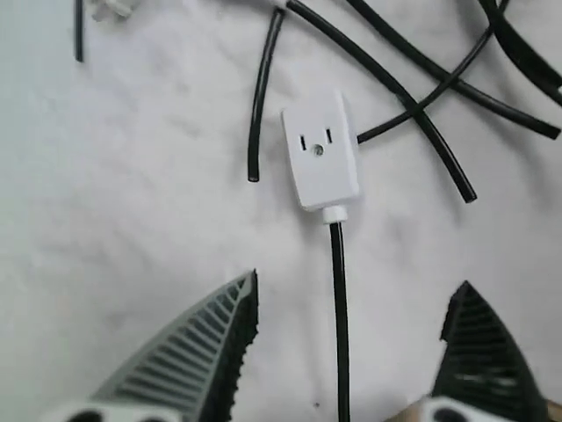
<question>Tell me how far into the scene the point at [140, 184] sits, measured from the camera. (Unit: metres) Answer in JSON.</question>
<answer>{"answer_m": 0.218}</answer>
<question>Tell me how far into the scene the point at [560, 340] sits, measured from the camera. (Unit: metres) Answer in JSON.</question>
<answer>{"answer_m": 0.180}</answer>
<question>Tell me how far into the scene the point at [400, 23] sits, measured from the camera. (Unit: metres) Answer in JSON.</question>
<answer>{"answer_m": 0.185}</answer>
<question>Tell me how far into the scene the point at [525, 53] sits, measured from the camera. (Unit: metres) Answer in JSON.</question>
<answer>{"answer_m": 0.159}</answer>
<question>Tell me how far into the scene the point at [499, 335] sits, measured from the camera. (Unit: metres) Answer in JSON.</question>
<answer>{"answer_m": 0.094}</answer>
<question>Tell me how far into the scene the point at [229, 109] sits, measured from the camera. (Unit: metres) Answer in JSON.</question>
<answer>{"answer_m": 0.205}</answer>
